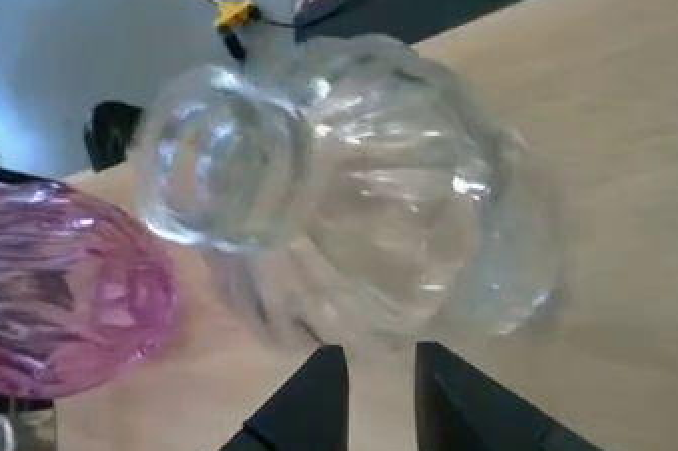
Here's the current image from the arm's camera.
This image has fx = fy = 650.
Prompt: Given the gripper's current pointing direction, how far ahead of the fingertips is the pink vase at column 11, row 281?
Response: About 5.5 cm along the axis.

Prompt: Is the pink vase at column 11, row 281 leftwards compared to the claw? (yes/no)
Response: Yes

